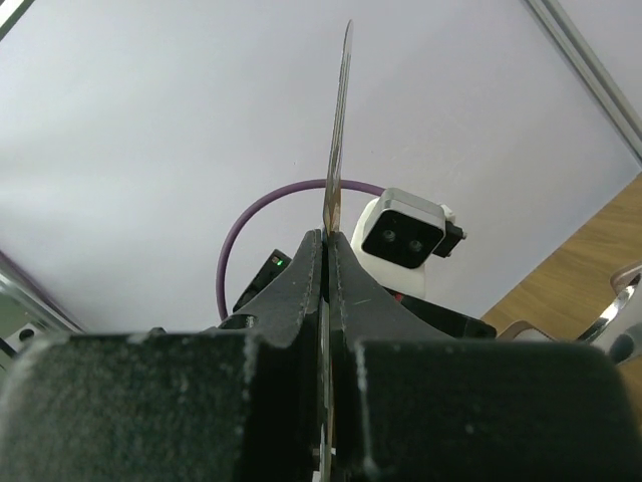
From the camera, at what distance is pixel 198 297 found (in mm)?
746

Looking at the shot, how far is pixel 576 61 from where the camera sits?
0.762m

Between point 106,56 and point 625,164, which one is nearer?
point 106,56

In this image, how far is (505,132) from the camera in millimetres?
775

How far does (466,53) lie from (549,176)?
0.969 ft

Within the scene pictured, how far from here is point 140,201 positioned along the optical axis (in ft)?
2.387

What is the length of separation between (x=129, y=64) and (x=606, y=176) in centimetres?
96.1

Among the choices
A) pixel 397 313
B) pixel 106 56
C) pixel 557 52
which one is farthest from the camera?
pixel 557 52

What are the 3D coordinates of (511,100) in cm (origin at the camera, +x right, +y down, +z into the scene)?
(36.7, -28.2, 76.9)

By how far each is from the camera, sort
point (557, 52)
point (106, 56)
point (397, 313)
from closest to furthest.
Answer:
point (397, 313), point (106, 56), point (557, 52)

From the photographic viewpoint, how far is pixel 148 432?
33 mm

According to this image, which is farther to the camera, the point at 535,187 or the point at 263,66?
the point at 535,187

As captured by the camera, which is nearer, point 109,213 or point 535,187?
point 109,213

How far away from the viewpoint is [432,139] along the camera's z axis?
2.501 ft

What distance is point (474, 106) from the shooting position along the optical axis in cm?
76.6

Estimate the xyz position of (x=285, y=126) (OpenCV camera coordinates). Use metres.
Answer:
(-0.076, -0.221, 0.739)

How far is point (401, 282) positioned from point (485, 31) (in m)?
0.715

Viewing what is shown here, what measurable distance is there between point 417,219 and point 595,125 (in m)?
0.782

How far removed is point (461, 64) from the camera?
755 mm

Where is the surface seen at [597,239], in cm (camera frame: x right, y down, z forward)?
(52.1, -0.8, 74.4)

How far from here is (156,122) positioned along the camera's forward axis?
0.720 m

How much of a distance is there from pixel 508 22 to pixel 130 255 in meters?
0.851

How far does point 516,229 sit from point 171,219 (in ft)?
2.227
